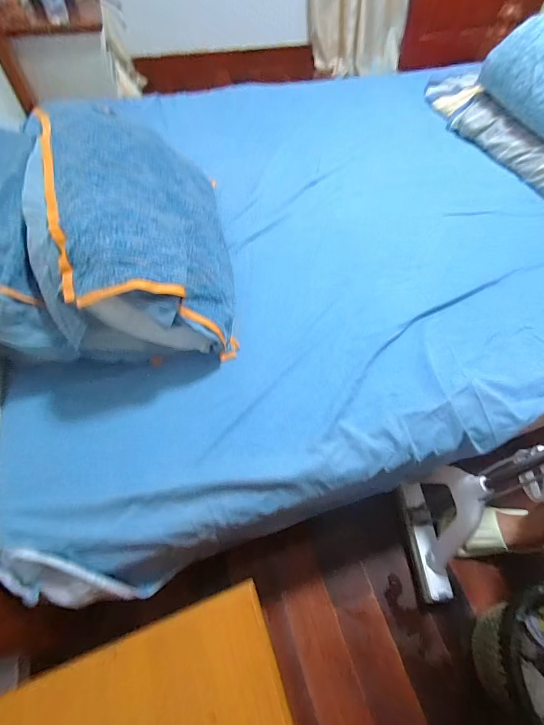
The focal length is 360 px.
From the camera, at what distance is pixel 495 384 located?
0.673m

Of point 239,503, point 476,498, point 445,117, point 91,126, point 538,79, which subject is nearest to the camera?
point 239,503

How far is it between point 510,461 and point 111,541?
0.676 meters

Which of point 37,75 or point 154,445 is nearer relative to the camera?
point 154,445

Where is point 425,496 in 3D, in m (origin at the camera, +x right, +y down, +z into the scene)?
(0.362, 0.314, 0.807)

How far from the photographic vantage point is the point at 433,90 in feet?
4.461

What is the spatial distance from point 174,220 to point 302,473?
0.520 meters

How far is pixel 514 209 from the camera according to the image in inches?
38.11

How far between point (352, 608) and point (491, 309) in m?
0.725

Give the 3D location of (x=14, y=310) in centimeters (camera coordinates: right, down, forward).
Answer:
(-40.2, -8.1, 59.1)

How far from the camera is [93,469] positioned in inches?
23.49

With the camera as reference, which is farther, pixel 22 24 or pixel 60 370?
pixel 22 24

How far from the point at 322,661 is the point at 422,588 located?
0.868 ft

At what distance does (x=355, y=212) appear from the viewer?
3.223ft

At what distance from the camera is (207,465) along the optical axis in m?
0.591

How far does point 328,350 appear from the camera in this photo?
72.7 centimetres

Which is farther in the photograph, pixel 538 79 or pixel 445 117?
pixel 445 117

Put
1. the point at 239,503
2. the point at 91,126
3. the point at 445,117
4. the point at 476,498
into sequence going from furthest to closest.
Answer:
the point at 445,117
the point at 91,126
the point at 476,498
the point at 239,503

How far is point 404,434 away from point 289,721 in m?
0.426

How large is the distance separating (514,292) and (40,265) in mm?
959

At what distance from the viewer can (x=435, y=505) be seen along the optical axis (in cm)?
79.4

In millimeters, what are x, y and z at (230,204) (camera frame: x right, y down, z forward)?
(-108, -419, 959)

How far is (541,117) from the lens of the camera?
99.7cm
